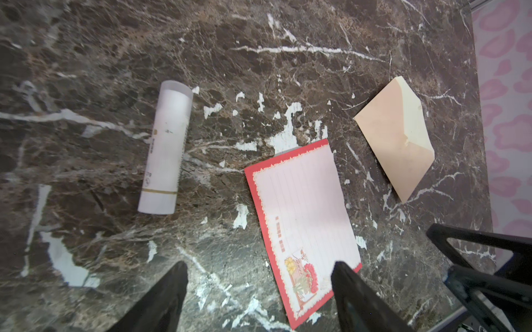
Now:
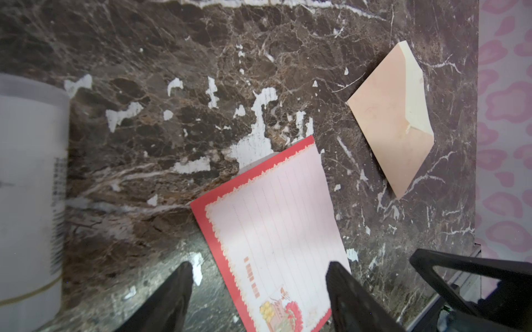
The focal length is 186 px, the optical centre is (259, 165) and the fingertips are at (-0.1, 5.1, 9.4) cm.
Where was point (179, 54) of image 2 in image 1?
[243, 78]
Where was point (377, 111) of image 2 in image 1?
[379, 126]
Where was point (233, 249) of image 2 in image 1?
[269, 207]
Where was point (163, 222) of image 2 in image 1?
[226, 178]
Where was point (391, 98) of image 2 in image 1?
[390, 117]
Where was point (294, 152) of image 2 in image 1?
[313, 148]
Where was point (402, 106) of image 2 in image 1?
[400, 124]
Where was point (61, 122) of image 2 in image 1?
[189, 106]
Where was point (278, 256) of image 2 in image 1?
[299, 223]
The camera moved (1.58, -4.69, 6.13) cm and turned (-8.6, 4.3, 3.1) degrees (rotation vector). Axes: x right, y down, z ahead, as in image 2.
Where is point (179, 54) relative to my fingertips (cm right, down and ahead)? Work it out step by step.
In image 1: (243, 78)
Lens distortion: small
Corrected for the turn = (243, 78) rotated by (8.6, -4.3, -3.1) degrees = (221, 41)
Shift in x = 221 - 179 = 42 px
Pixels from centre = 221 - 259 = -38 px
Depth = (focal length * move right - pixels from centre * move ahead) / shift = (186 * 1.58 - (-38) * 6.13) / 42 = (293.88 - (-232.94)) / 42 = 526.82 / 42 = 12.5 cm
Right of the camera ~ -5.4 cm
Down from the camera ~ -7.0 cm
Offset = (right, down, depth) - fingertips = (-5.4, -7.0, 12.5) - (-0.1, 5.1, 9.4) = (-5.3, -12.1, 3.1) cm
Between the fingers? no
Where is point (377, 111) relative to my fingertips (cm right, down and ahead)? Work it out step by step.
In image 1: (379, 126)
Lens distortion: small
Corrected for the turn = (379, 126) rotated by (8.6, -4.3, -3.1) degrees = (362, 92)
Shift in y = 92 - 111 = -19 px
Pixels from centre = 92 - 165 = -73 px
Depth = (focal length * move down - pixels from centre * move ahead) / shift = (186 * (-4.69) - (-73) * 6.13) / (-19) = (-872.34 - (-447.49)) / (-19) = -424.85 / (-19) = 22.4 cm
Right of the camera ~ 14.3 cm
Down from the camera ~ -6.1 cm
Offset = (right, down, depth) - fingertips = (14.3, -6.1, 22.4) - (-0.1, 5.1, 9.4) = (14.4, -11.2, 13.0) cm
Between the fingers? no
